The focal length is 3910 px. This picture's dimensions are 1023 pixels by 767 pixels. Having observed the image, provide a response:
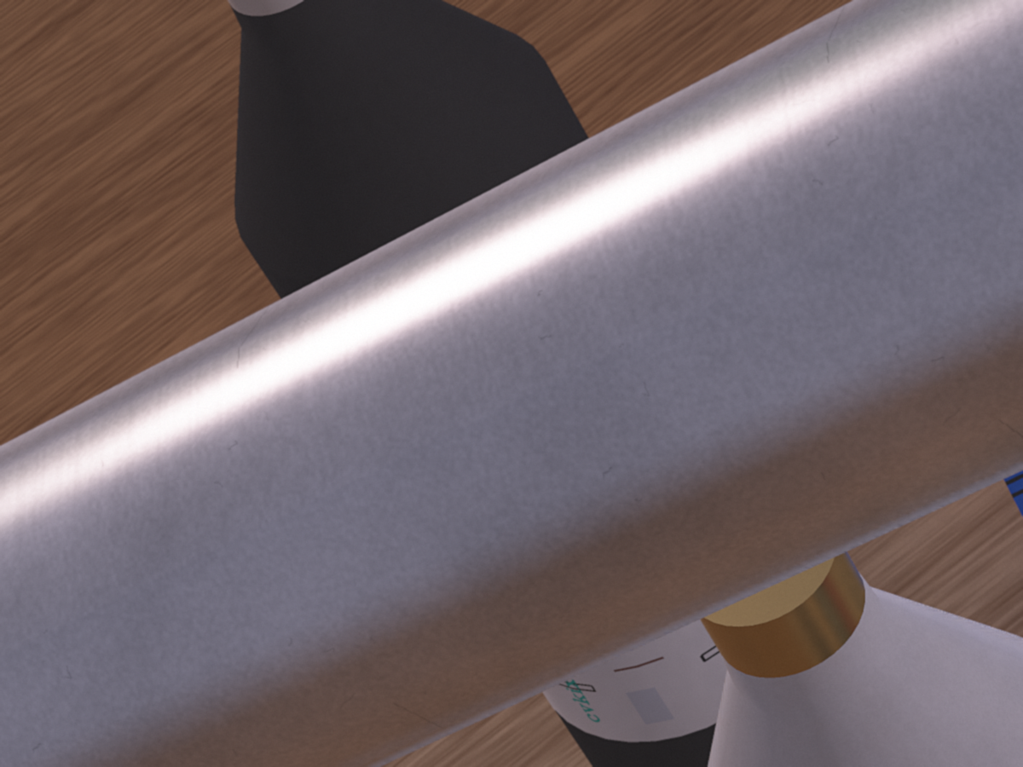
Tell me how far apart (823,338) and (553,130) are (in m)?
0.477

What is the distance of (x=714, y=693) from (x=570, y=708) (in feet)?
0.141

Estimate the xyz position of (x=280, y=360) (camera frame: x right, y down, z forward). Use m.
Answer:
(-0.031, -0.003, 0.522)

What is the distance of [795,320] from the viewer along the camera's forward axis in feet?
1.590

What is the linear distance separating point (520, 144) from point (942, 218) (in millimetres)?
476

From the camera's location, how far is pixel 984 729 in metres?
0.737

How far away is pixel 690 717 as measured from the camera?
1065mm

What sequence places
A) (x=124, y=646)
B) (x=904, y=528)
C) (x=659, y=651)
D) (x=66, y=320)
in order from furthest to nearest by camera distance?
1. (x=66, y=320)
2. (x=904, y=528)
3. (x=659, y=651)
4. (x=124, y=646)

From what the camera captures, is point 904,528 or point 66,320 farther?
point 66,320

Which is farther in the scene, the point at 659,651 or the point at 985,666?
the point at 659,651

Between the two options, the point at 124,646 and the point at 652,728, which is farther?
the point at 652,728

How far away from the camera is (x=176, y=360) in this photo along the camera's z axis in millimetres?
544

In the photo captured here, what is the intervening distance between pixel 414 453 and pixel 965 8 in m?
0.091

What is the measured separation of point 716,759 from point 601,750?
33.5cm

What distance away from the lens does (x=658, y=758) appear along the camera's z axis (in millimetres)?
1079

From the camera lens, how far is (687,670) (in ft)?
3.453

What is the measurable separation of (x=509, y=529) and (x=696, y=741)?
0.577 meters

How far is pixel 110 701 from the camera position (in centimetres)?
52.6

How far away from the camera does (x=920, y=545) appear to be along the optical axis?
113.5cm

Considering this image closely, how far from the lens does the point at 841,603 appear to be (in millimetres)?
716

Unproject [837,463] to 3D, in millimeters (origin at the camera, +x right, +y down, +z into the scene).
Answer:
(41, 10, 493)

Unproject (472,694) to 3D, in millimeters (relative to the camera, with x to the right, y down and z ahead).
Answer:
(-5, 42, 525)

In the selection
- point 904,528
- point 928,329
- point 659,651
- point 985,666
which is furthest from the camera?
point 904,528
